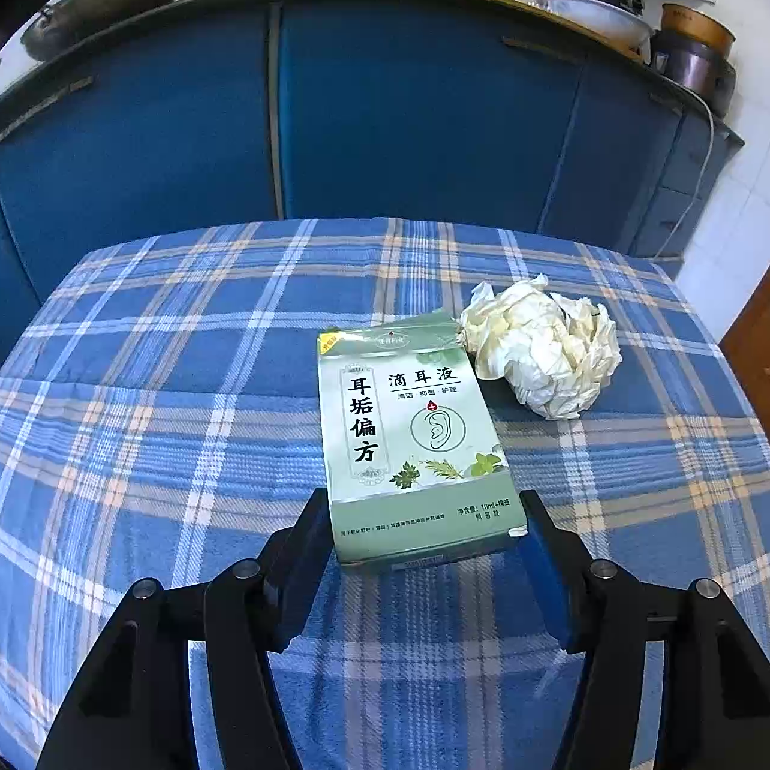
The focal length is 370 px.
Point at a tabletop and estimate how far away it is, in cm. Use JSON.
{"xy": [137, 410], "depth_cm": 13.8}
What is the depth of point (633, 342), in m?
0.201
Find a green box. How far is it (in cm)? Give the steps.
Location: (412, 445)
Opposite edges: (324, 458), (494, 425)
Apparent size = √((494 - 324)² + (458 - 425)²) = 173 px
Real size ≈ 5.6 cm
Depth = focal length · real size / apparent size = 370 · 5.6 / 173 = 12.0 cm
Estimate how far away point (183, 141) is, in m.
0.269
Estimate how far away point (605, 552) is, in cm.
12.2
